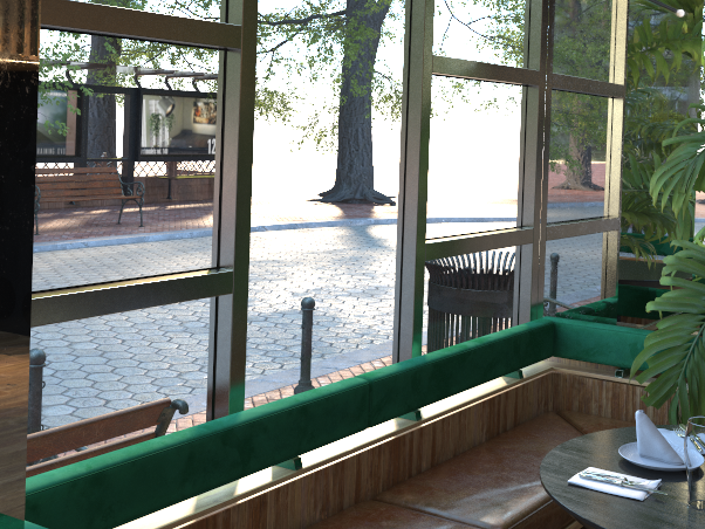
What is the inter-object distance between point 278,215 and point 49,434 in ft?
3.14

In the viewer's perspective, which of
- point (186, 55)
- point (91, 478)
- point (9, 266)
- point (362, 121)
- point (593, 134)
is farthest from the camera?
point (593, 134)

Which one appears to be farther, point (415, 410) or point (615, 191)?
point (615, 191)

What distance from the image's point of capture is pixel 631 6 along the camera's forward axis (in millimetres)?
4307

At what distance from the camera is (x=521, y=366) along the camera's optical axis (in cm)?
428

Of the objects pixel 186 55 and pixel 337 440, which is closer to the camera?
pixel 186 55

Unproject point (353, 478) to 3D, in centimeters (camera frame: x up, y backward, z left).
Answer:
(-67, -339, -1)

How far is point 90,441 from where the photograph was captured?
2764 mm

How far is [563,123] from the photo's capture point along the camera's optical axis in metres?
4.52

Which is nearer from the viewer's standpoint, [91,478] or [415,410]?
[91,478]

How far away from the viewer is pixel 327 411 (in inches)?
127

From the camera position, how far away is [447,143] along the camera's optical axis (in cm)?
403

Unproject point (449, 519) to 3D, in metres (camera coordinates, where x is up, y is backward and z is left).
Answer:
(-0.78, -3.29, -0.30)

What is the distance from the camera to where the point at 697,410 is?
4.04 m

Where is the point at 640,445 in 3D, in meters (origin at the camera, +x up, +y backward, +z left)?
(-0.50, -2.93, -0.81)

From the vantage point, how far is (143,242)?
282 cm

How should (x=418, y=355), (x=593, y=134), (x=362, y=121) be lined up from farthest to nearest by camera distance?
(x=593, y=134) > (x=418, y=355) > (x=362, y=121)

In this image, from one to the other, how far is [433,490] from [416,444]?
230mm

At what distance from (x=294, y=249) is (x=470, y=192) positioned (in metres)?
1.12

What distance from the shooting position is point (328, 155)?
135 inches

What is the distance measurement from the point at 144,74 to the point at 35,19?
81 cm

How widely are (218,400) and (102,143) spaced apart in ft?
2.82

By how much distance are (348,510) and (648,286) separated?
2.09 meters
